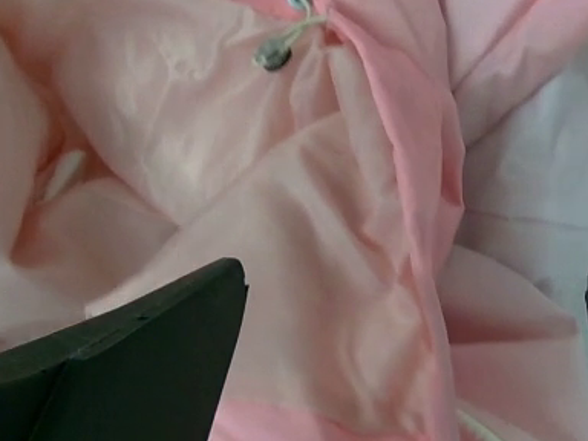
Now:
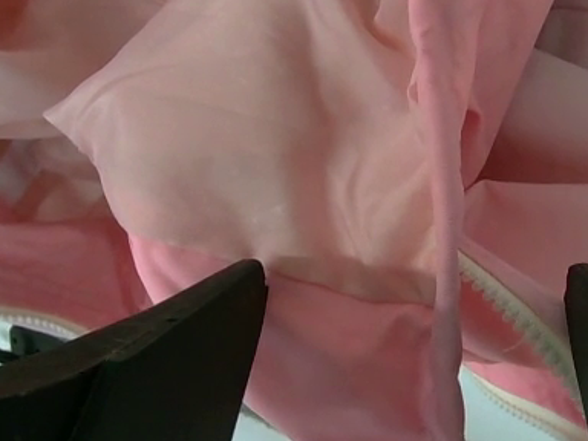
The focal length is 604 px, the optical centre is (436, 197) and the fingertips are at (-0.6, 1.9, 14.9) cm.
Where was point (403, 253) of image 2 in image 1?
[397, 395]
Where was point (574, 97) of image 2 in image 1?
[483, 278]
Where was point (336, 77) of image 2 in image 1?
[337, 270]
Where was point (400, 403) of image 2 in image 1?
out of view
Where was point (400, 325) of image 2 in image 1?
out of view
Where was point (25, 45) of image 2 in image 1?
[38, 256]
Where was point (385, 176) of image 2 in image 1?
[378, 340]
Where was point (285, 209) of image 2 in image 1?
[303, 363]
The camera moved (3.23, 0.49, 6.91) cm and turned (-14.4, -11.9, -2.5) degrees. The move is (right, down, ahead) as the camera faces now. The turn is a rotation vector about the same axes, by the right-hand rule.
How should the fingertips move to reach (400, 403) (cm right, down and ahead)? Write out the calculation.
Match in image 1: out of view, so can't triangulate
Depth: about 13.6 cm
Right of the camera = (x - centre x) * depth / focal length = (400 - 436) * 13.6 / 604 = -0.8 cm
Down from the camera = (y - centre y) * depth / focal length = (403 - 197) * 13.6 / 604 = 4.6 cm
From the fingertips = (right, down, depth) - fingertips = (-0.8, 4.6, 13.6) - (-0.6, 1.9, 14.9) = (-0.2, 2.7, -1.3) cm
If I closed now, would that point be between the fingertips? maybe
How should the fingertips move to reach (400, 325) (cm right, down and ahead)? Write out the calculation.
Match in image 1: out of view, so can't triangulate
Depth: about 13.9 cm
Right of the camera = (x - centre x) * depth / focal length = (400 - 436) * 13.9 / 604 = -0.8 cm
Down from the camera = (y - centre y) * depth / focal length = (325 - 197) * 13.9 / 604 = 2.9 cm
From the fingertips = (right, down, depth) - fingertips = (-0.8, 2.9, 13.9) - (-0.6, 1.9, 14.9) = (-0.2, 1.0, -1.0) cm
If I closed now, would that point be between the fingertips? yes
